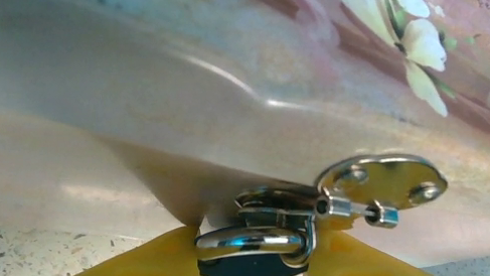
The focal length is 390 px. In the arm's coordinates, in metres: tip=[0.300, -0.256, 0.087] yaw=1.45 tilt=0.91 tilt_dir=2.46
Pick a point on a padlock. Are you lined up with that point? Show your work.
Padlock: at (251, 249)
Going straight down, the gripper lands at: (147, 234)
Error right in the image ≈ -0.013 m (as if seen from straight overhead; perspective puts the point's pixel right of the landing spot)
Error up in the image ≈ 0.002 m
Image right, in the arm's axes = (cos(yaw), sin(yaw)) = (cos(1.45), sin(1.45)) = (0.121, 0.993)
Image up, in the arm's axes = (-sin(yaw), cos(yaw)) = (-0.993, 0.121)
Move = error right · image right + error up · image up = -0.013 · (0.121, 0.993) + 0.002 · (-0.993, 0.121) = (-0.004, -0.013) m
Target = tip + move = (0.300, -0.256) + (-0.004, -0.013) = (0.296, -0.269) m
Distance to move = √((-0.004)² + (-0.013)²) = 0.014 m
Lined up (within 0.02 m)? 0.014 < 0.02, so yes
